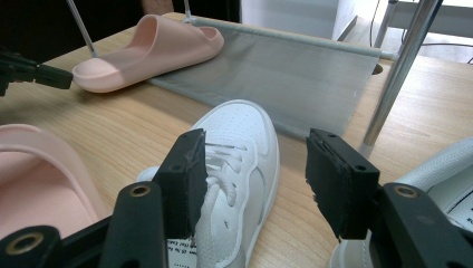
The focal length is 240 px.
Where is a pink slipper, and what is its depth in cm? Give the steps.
Position in the image: (171, 45)
Edges: (73, 71), (210, 26)
Span in pixels = sqrt((210 - 73)^2 + (71 - 26)^2) = 144 px
Actual span ≈ 23.6 cm
Depth = focal length * actual span / span in pixels = 240 * 23.6 / 144 = 39.3 cm
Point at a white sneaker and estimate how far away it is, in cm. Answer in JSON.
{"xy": [242, 147], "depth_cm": 18.1}
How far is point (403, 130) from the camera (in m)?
0.285
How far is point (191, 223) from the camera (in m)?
0.078
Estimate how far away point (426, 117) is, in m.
0.298
